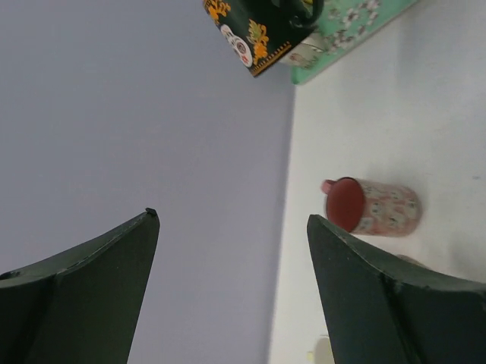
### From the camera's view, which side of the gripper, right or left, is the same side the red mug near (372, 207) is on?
right

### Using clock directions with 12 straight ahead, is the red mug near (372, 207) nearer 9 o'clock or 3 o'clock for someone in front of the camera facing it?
9 o'clock

